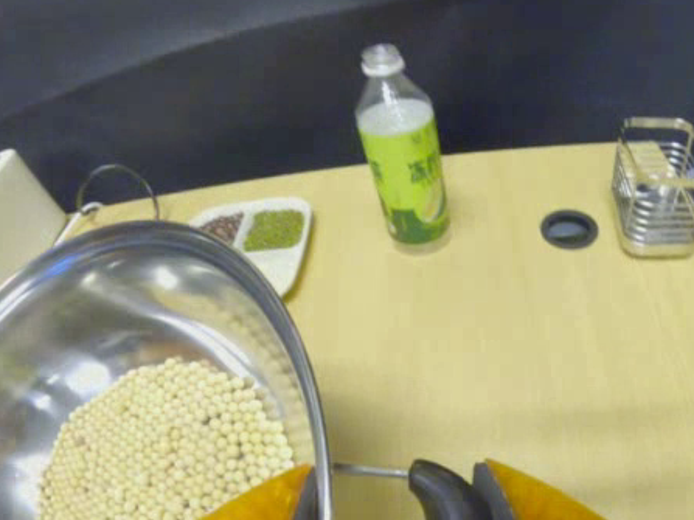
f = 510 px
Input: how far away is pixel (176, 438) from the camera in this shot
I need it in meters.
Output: 0.221
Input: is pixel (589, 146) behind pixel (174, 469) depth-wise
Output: Yes
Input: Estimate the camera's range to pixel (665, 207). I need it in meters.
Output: 0.360
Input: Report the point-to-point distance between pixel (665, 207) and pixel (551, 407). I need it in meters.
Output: 0.213
